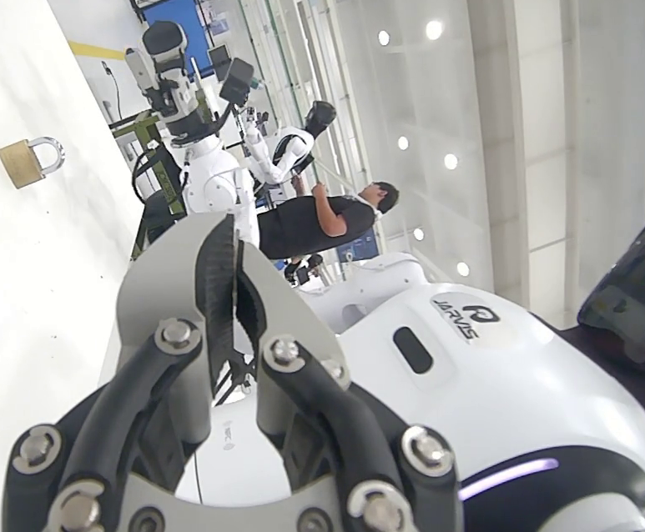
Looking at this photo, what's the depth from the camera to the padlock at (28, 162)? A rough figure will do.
Its depth is about 36 cm.
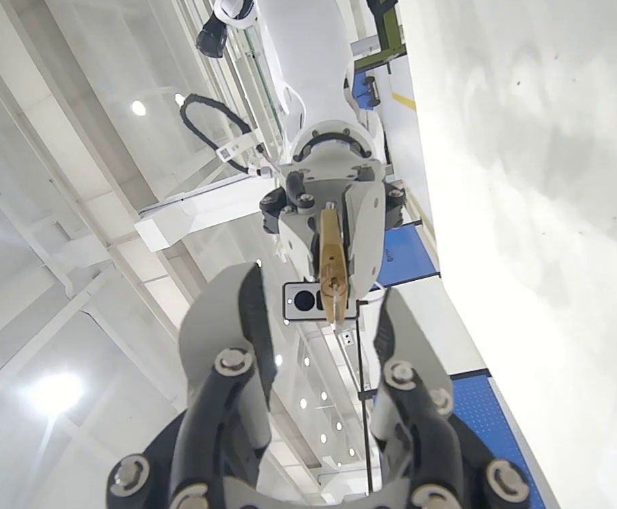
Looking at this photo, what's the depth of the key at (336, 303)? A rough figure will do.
Its depth is about 14 cm.
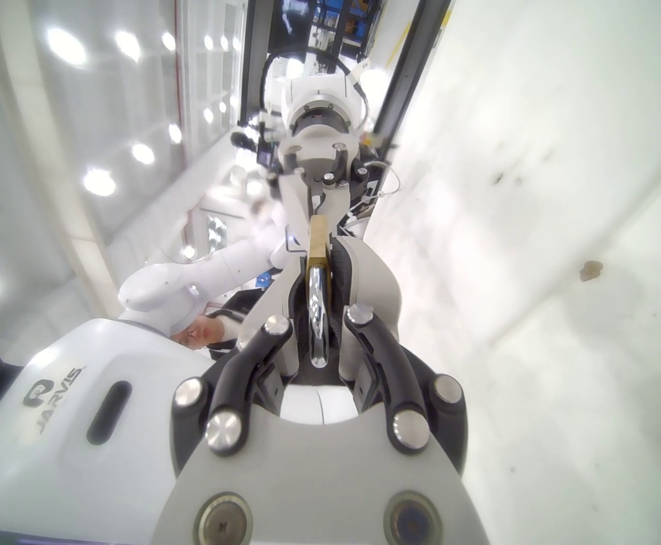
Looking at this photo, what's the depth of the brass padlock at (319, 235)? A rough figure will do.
Its depth is about 12 cm.
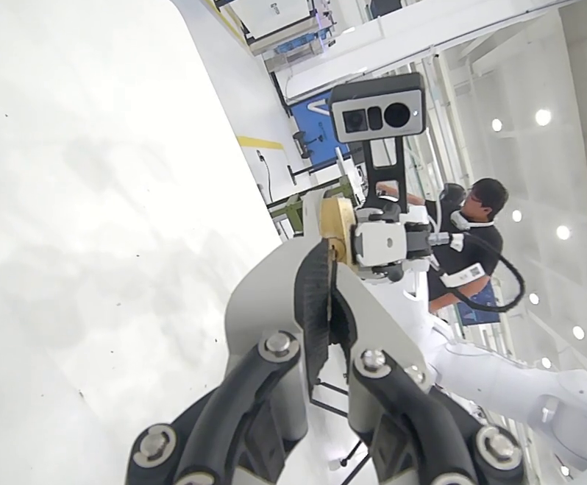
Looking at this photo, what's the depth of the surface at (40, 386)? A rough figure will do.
Its depth is about 18 cm.
